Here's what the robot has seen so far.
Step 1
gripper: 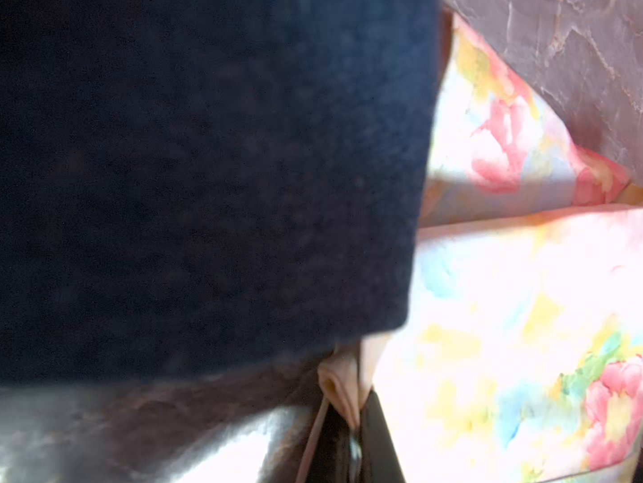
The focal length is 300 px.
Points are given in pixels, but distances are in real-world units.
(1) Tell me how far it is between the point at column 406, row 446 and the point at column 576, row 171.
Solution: ~12.8 cm
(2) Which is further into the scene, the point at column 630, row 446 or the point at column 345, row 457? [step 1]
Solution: The point at column 630, row 446 is the more distant one.
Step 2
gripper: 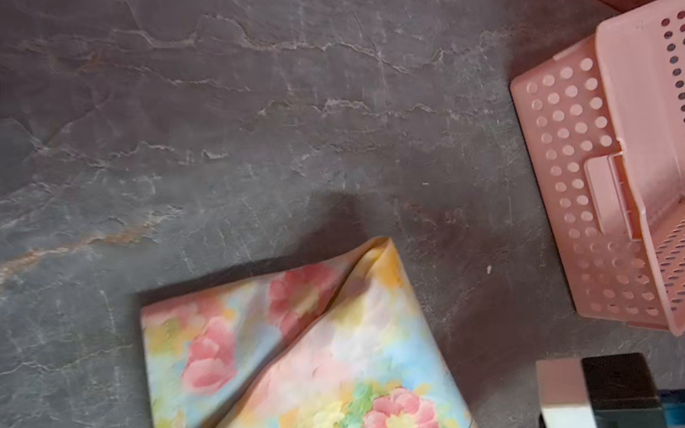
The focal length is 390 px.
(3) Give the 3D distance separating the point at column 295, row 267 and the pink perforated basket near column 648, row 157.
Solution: Close to 51.6 cm.
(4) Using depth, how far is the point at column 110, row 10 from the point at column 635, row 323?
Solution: Around 47.3 cm, point to point.
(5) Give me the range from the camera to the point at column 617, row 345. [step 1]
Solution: I'd estimate 13.1 cm.
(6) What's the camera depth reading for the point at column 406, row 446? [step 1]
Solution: Its depth is about 10.5 cm.
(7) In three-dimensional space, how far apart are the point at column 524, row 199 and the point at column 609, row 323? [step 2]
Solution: Around 19.0 cm, point to point.
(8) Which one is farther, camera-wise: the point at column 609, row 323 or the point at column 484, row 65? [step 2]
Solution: The point at column 609, row 323.
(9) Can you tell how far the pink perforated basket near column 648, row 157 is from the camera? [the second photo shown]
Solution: 54.5 cm.
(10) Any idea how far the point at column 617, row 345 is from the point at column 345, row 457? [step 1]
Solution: Roughly 14.9 cm in a straight line.
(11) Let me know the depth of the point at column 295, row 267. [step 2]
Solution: The depth is 25.4 cm.
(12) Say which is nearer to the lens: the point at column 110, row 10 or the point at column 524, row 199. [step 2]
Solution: That's the point at column 110, row 10.
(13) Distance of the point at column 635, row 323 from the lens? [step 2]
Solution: 38.1 cm from the camera.
